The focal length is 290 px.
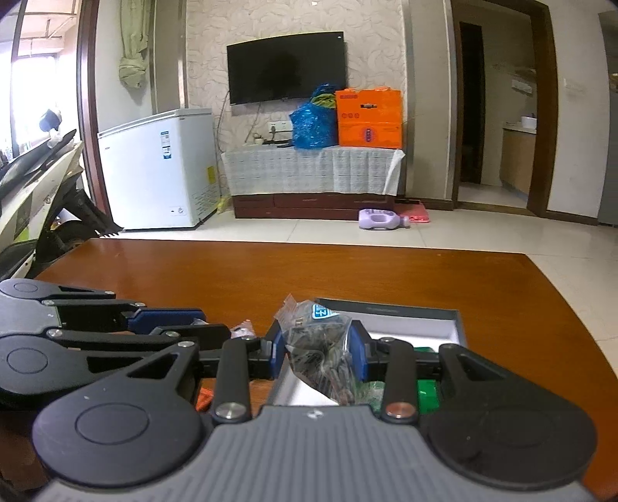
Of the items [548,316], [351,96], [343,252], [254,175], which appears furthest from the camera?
[254,175]

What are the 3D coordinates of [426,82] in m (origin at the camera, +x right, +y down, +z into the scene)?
(0.933, -1.494, 1.906)

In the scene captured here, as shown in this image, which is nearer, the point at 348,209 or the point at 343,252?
the point at 343,252

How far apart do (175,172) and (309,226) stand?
3.676 feet

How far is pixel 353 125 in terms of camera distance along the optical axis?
1832 millimetres

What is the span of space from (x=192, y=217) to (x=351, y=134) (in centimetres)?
137.7

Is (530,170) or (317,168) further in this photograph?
(530,170)

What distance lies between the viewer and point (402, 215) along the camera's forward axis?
2.123 m

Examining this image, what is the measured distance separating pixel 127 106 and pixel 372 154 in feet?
8.202

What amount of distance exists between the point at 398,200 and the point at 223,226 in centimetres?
149.8

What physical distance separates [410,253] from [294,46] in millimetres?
2242

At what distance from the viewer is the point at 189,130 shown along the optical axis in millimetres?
1906

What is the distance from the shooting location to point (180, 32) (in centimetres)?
190.4

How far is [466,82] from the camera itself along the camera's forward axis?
269.5cm

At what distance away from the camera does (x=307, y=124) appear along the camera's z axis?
1867mm

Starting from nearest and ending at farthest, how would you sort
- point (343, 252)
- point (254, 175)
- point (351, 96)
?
point (343, 252)
point (351, 96)
point (254, 175)

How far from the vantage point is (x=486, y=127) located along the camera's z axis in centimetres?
294.1

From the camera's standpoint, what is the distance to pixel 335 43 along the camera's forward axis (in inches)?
72.40

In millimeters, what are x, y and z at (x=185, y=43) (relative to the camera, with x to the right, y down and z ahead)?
(-1267, -2141, 1983)

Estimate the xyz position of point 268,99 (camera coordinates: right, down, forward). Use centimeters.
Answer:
(-39.9, -140.2, 218.0)

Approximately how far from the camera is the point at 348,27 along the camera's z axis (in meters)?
1.786

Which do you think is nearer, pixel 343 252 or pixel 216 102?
pixel 343 252

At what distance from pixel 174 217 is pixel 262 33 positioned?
1801mm
